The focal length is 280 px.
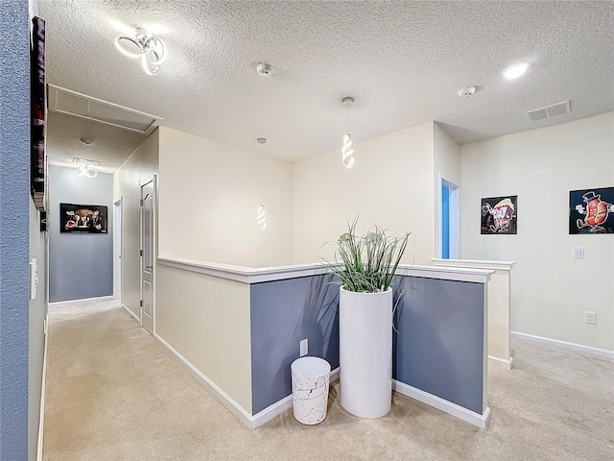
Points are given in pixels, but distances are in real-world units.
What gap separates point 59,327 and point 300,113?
4322mm

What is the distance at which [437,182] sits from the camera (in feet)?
10.4

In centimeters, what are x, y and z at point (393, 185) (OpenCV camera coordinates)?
(107, -55, 345)

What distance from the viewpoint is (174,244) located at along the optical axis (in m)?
3.38

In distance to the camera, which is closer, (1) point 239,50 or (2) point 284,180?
(1) point 239,50

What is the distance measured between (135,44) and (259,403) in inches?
98.5

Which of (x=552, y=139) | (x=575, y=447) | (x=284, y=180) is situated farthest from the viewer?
(x=284, y=180)

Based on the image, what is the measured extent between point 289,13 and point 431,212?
235 cm

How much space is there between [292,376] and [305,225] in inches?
114

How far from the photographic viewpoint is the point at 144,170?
12.5 feet

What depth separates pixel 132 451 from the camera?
1.69 m

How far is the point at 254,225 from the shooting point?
429 centimetres

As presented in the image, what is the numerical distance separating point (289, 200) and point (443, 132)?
2507 mm

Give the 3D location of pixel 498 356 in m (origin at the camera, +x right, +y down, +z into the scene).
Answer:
(1.88, 1.24, 2.75)

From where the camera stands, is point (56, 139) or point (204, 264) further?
point (56, 139)

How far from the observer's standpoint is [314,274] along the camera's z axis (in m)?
2.23

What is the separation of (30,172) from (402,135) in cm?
336

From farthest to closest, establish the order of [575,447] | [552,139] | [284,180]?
[284,180]
[552,139]
[575,447]

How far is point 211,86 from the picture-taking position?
2.39 meters

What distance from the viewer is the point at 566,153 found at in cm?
321

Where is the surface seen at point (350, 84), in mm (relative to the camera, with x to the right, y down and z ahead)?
(367, -1231, 2359)

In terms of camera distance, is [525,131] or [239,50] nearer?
[239,50]

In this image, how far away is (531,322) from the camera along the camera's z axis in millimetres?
3449
